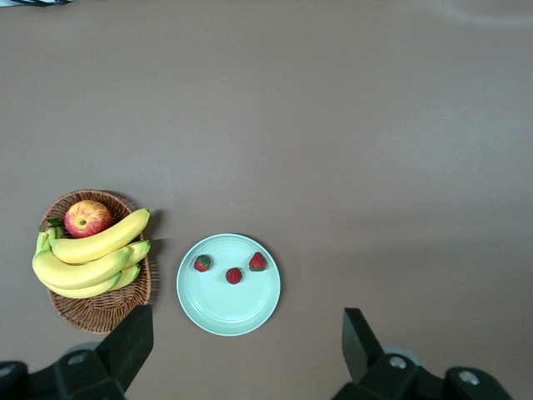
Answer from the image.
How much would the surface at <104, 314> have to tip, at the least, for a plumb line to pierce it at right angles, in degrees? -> 24°
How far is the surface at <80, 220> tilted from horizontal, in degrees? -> 12°
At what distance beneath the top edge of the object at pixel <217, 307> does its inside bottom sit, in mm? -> 14 millimetres
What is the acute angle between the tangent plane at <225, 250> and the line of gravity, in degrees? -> 87°
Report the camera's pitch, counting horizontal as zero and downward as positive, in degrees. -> 87°
